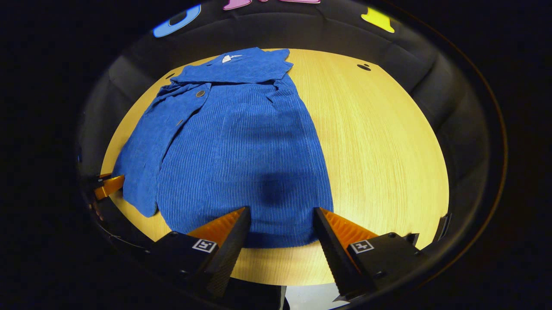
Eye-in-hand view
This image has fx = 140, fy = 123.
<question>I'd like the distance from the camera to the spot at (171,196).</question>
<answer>12.8 centimetres</answer>
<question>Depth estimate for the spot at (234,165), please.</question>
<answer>15.4 centimetres</answer>
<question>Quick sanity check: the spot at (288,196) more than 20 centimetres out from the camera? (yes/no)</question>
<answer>no</answer>
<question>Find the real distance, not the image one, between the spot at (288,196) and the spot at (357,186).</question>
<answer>8.6 centimetres</answer>
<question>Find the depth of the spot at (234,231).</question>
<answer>9.2 centimetres</answer>
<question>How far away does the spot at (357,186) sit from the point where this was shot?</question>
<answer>14.5 centimetres</answer>
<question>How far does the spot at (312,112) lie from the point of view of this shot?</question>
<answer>20.2 centimetres</answer>
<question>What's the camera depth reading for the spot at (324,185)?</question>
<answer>14.2 centimetres</answer>
